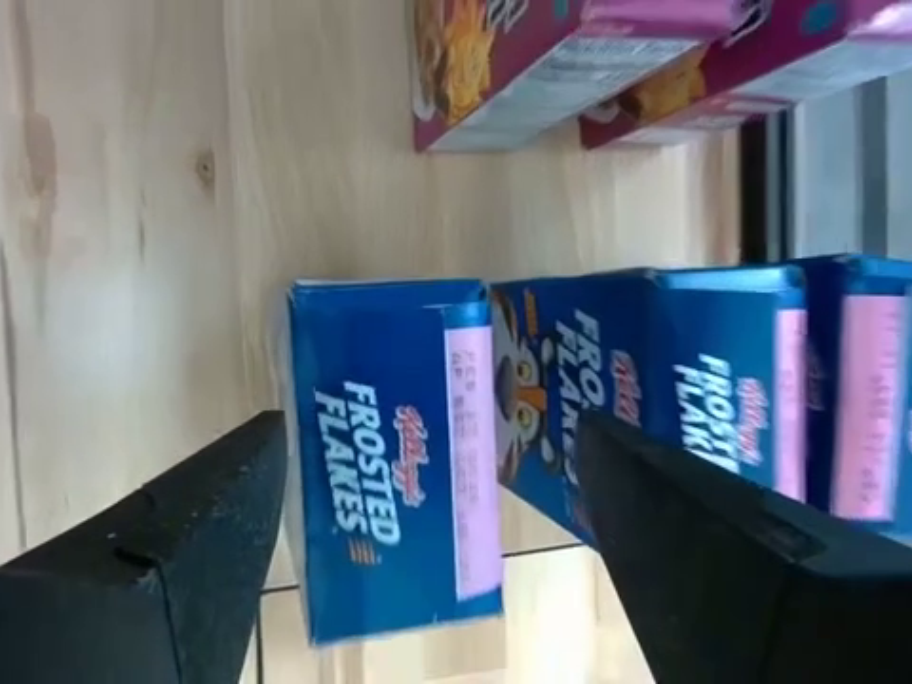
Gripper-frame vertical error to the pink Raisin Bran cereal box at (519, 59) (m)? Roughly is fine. up: 0.07
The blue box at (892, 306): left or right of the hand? right
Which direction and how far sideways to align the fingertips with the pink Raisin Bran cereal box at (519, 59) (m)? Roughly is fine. right: 0.02
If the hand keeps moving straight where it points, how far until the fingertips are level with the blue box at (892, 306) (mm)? 44
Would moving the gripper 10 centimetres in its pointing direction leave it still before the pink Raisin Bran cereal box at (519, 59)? No.
